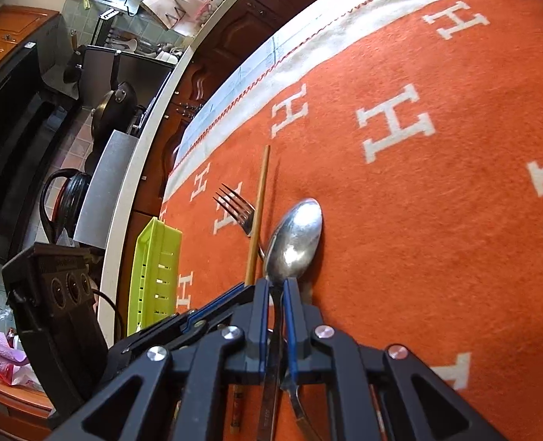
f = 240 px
Input: Give me the depth of the spot at (171, 354). Report lengths in cm. Answer in JSON.
Output: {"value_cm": 6.6}
Input: distance camera the spot at (443, 64)
Report lengths in cm. Answer in JSON.
Output: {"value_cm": 9.5}
Input: For this image, determine the depth of the spot at (415, 347). Report lengths in cm. Answer in JSON.
Output: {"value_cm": 8.0}
Input: Of the two, the spot at (181, 377) and the spot at (119, 199), which is closest to the camera? Answer in JSON.
Output: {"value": "spot at (181, 377)"}
Input: what depth is the spot at (314, 160) at
Report lengths in cm. Answer in JSON.
Output: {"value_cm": 16.3}
